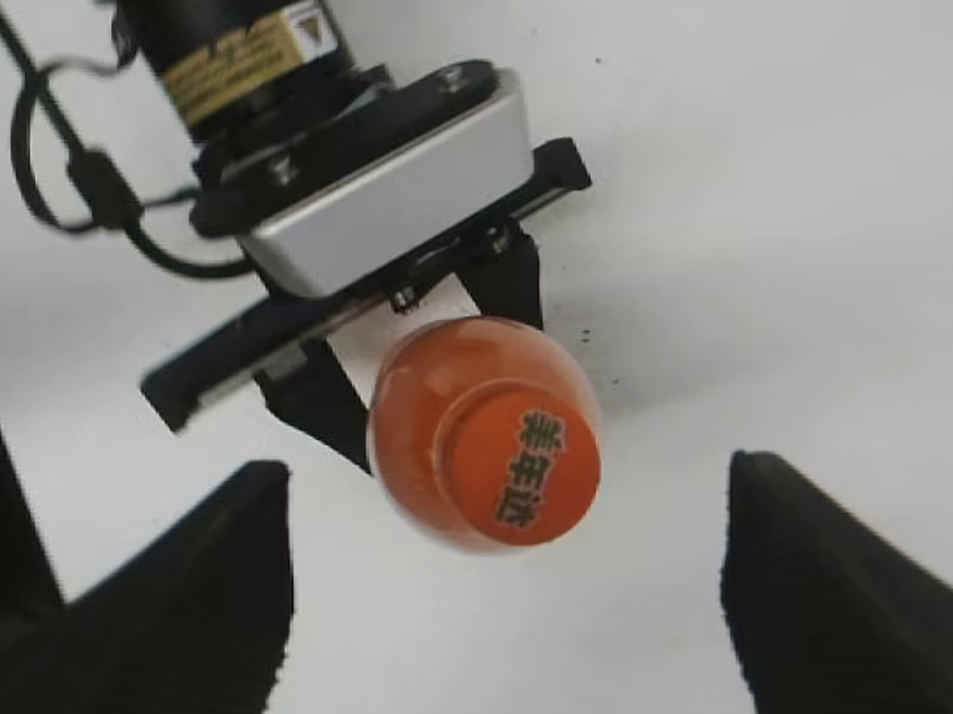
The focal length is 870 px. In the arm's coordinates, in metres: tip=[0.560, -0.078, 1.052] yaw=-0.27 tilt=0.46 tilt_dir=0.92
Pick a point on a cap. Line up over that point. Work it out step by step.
Cap: at (522, 458)
Going straight down, the gripper lands at: (471, 479)
Error right in the picture ≈ 0.009 m
Error up in the picture ≈ 0.004 m
Picture right, in the arm's axes = (cos(yaw), sin(yaw)) = (cos(-0.27), sin(-0.27)) = (0.964, -0.267)
Picture up, in the arm's axes = (-sin(yaw), cos(yaw)) = (0.267, 0.964)
Move = error right × picture right + error up × picture up = 0.009 × (0.964, -0.267) + 0.004 × (0.267, 0.964) = (0.010, 0.001) m
Goal = tip + move = (0.560, -0.078) + (0.010, 0.001) = (0.570, -0.077) m
Length of the move = √(0.010² + 0.001²) = 0.010 m
Already lined up (within 0.02 m)? 0.010 < 0.02, so yes
